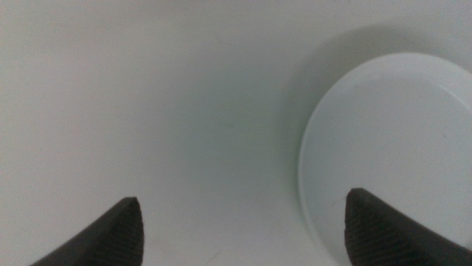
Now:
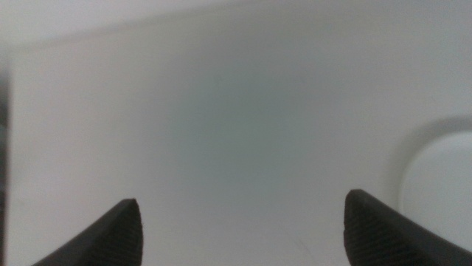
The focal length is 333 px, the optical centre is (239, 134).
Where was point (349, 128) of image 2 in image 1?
[226, 49]
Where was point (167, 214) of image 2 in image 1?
out of view
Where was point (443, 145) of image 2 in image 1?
[352, 73]
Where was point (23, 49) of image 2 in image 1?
out of view
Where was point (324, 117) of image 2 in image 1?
[188, 29]
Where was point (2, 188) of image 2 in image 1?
out of view
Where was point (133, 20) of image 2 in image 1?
out of view
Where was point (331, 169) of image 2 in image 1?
[199, 117]
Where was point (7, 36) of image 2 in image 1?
out of view
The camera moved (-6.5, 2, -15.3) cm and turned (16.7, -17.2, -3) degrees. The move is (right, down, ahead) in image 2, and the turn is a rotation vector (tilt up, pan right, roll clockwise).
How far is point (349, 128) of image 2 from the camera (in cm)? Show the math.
Match in image 1: (226, 49)
Lens distortion: small
With the camera's turn undone = (226, 49) rotated by (-16.7, 17.2, 3) degrees = (329, 149)
Parallax in y = 149 - 128 = 21 px
Pixels from centre = 149 - 134 = 15 px
Depth = (focal length * move down - pixels from centre * move ahead) / parallax = (333 * 2 - 15 * (-15.3)) / 21 = (666 - (-229.5)) / 21 = 895.5 / 21 = 42.6 cm
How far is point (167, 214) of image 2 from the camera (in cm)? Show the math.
Match in image 1: out of view, so can't triangulate
Depth: about 38.9 cm
